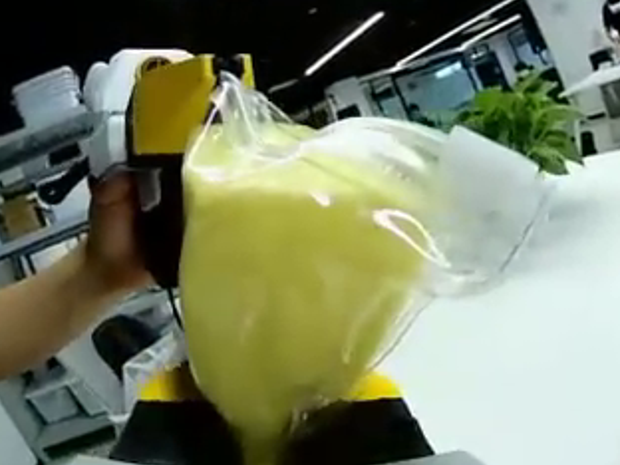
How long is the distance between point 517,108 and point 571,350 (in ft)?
1.534

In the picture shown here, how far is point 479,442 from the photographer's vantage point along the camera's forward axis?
37.8 centimetres

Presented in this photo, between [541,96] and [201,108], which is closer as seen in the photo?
[201,108]

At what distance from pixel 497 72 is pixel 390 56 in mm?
1626

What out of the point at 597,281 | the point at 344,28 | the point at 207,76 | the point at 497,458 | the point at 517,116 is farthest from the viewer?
the point at 344,28

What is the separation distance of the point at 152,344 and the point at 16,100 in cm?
176.0

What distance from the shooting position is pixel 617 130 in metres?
3.323

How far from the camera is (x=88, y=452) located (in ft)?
6.446

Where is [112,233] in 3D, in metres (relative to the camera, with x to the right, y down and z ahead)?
(-0.124, 0.003, 0.245)

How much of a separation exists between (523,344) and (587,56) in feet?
19.010

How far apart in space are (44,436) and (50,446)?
0.071m

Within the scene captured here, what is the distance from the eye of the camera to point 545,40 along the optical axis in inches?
191.81

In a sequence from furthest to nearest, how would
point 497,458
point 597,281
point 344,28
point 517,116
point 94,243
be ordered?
point 344,28
point 517,116
point 597,281
point 497,458
point 94,243

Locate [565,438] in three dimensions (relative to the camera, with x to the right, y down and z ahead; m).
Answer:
(0.250, 0.209, 0.317)

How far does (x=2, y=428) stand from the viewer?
1.633 m

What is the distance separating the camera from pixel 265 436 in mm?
88

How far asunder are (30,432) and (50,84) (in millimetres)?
2123

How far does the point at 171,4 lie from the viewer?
3251mm

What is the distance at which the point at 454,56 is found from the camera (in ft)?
17.162

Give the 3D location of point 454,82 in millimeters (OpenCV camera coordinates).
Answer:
(2019, -1991, 5257)

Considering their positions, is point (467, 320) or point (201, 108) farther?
point (467, 320)

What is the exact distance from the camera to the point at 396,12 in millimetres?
5216

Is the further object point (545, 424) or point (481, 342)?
point (481, 342)
